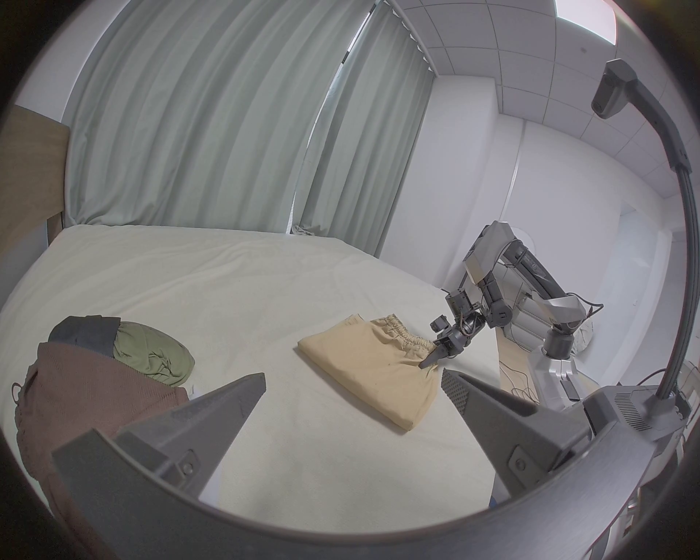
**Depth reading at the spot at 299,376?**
0.30m

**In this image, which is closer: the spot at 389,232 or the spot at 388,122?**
the spot at 388,122

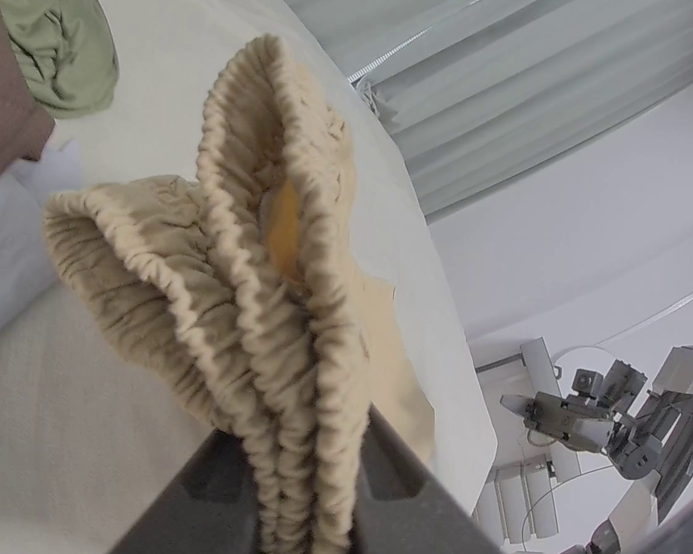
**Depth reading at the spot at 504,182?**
2.13m

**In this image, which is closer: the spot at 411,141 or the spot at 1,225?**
the spot at 1,225

